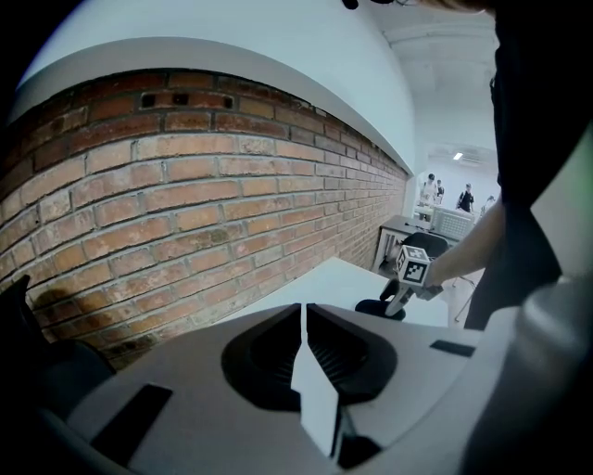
the depth at the spot at (296,214)?
=> 51.9 centimeters
What's farther from the viewpoint: the spot at (272,281) or the spot at (187,127)?
=> the spot at (272,281)
Estimate the camera's range to the spot at (346,188).
=> 71.7 centimeters
